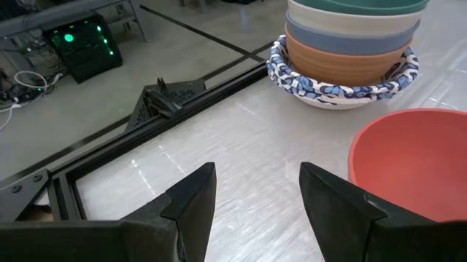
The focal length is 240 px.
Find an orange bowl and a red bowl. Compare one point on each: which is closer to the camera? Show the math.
Orange bowl: pixel (349, 70), depth ≈ 26.3 cm
Red bowl: pixel (407, 156), depth ≈ 22.8 cm
Depths: 22.8 < 26.3
Answer: red bowl
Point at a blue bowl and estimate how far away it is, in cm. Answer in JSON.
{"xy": [328, 42], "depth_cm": 25.1}
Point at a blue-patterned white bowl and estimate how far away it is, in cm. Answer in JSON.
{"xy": [318, 92], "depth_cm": 26.1}
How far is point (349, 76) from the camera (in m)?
0.268
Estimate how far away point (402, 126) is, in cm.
21.8
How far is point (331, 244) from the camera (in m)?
0.077
